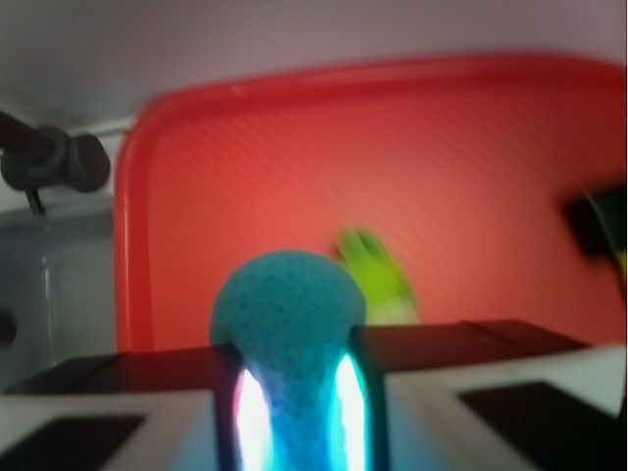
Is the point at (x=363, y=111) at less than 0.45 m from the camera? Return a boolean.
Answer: true
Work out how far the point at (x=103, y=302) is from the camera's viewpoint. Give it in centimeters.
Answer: 24.9 cm
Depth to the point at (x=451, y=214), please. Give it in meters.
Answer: 0.210 m
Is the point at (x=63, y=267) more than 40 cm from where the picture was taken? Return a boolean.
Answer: false
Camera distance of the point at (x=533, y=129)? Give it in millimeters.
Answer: 211 mm
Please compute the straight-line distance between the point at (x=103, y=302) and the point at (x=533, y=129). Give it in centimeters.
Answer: 34.2 cm
